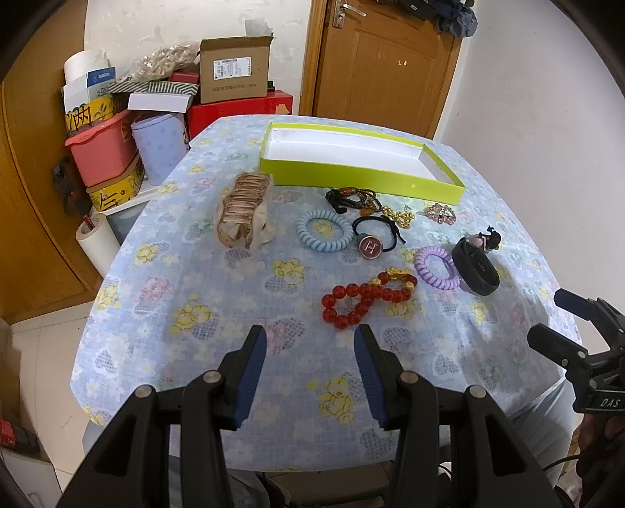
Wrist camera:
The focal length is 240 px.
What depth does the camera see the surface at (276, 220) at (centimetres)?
around 22.6 cm
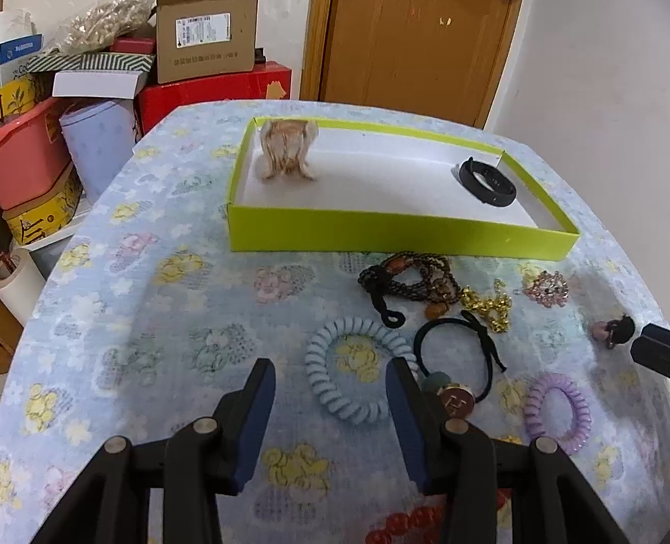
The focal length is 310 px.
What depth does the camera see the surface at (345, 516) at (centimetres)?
around 9.4 cm
